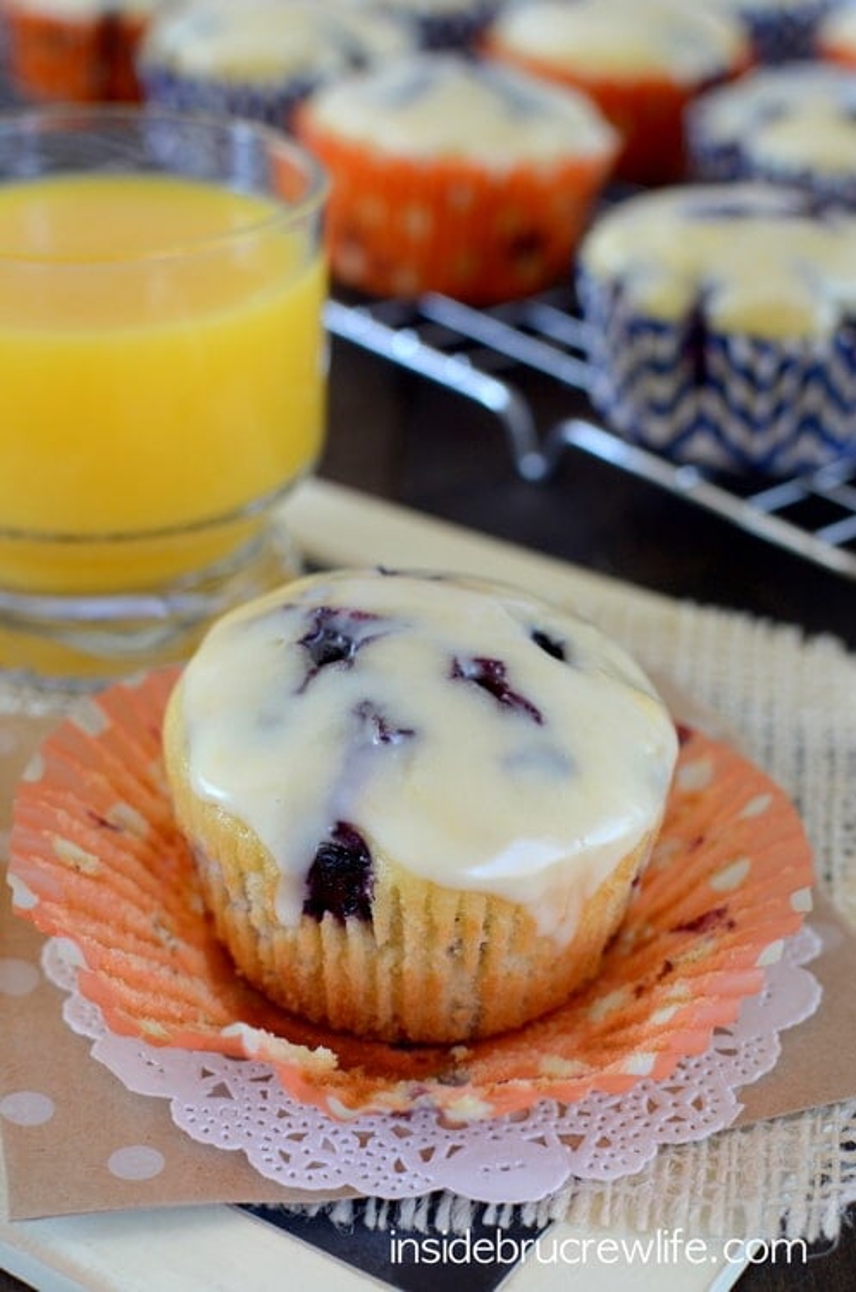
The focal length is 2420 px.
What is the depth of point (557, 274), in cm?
61.4
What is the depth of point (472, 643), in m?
0.347
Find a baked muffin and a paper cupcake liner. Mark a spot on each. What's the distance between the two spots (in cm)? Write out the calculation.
Baked muffin: pixel (415, 798), depth ≈ 32.6 cm
Paper cupcake liner: pixel (562, 1056), depth ≈ 33.6 cm
Gap in the image plane ≈ 4.2 cm
Depth gap = 33.6 − 32.6 = 1.0 cm
Straight-line distance = √(gap in the image plane² + depth gap²) = √(4.2² + 1.0²) = 4.3 cm
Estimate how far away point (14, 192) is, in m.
0.448
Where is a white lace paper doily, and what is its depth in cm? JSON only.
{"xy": [457, 1148], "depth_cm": 31.8}
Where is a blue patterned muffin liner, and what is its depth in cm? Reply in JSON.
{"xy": [224, 95], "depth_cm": 66.4}
